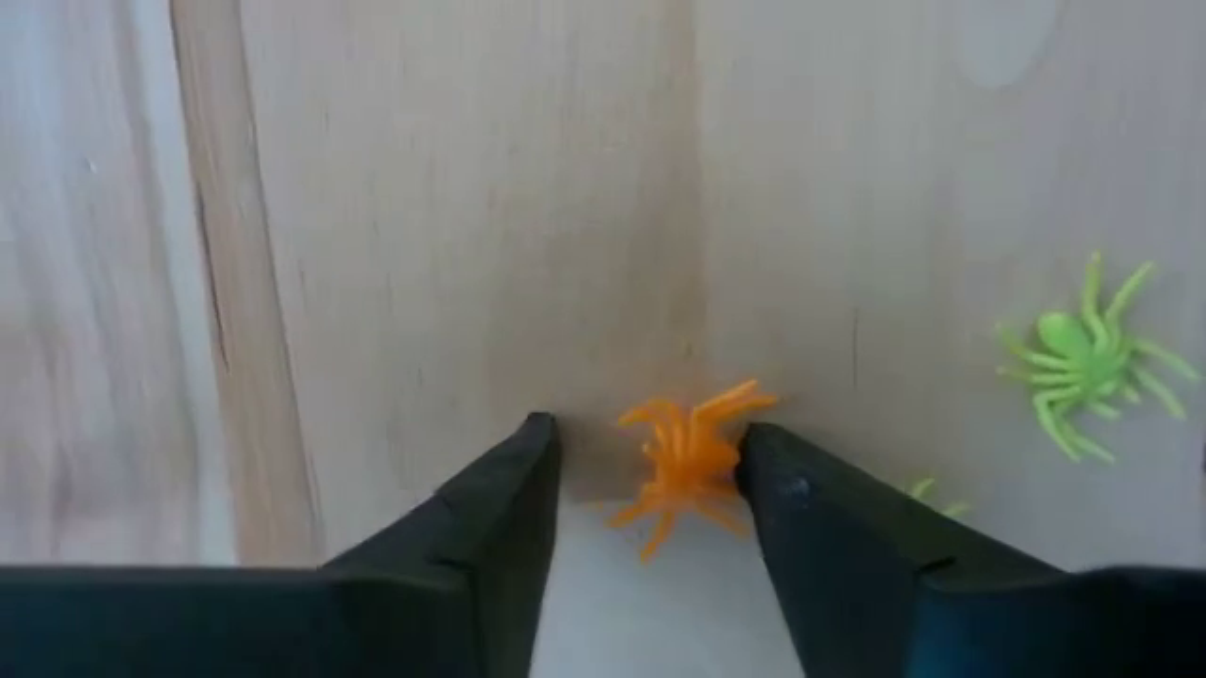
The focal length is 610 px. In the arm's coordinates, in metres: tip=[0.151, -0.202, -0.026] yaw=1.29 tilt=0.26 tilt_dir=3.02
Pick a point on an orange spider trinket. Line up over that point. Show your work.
Orange spider trinket: pixel (686, 458)
Going straight down, the gripper lands at: (663, 451)
Gap right in the picture ≈ 0.004 m
Gap up in the picture ≈ 0.001 m
Picture right, in the arm's axes = (cos(yaw), sin(yaw)) = (cos(1.29), sin(1.29)) = (0.277, 0.961)
Picture up, in the arm's axes = (-sin(yaw), cos(yaw)) = (-0.961, 0.277)
Move = gap right · picture right + gap up · picture up = 0.004 · (0.277, 0.961) + 0.001 · (-0.961, 0.277) = (0.000, 0.004) m
New position = tip + move = (0.151, -0.202) + (0.000, 0.004) = (0.151, -0.198) m
Length of the move = √(0.000² + 0.004²) = 0.004 m
Lined up to begin with (within 0.02 m)? 0.004 < 0.02, so yes
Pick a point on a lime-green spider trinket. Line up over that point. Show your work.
Lime-green spider trinket: pixel (1084, 358)
Going straight down, the gripper lands at: (663, 451)
Gap right in the picture ≈ 0.069 m
Gap up in the picture ≈ 0.018 m
Picture right, in the arm's axes = (cos(yaw), sin(yaw)) = (cos(1.29), sin(1.29)) = (0.277, 0.961)
Picture up, in the arm's axes = (-sin(yaw), cos(yaw)) = (-0.961, 0.277)
Move = gap right · picture right + gap up · picture up = 0.069 · (0.277, 0.961) + 0.018 · (-0.961, 0.277) = (0.002, 0.071) m
New position = tip + move = (0.151, -0.202) + (0.002, 0.071) = (0.153, -0.131) m
Length of the move = √(0.002² + 0.071²) = 0.071 m
Lined up to begin with (within 0.02 m)? 0.071 ≥ 0.02, so no
